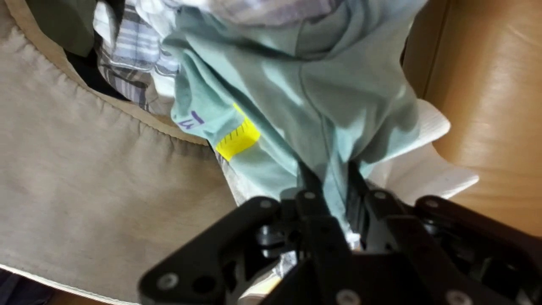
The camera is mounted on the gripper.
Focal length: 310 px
Question: Point <276, 173> further away than the teal garment at <304, 93>? Return a boolean. (Use can't see it if it's out of view.)
Answer: True

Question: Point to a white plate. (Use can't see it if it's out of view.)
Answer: can't see it

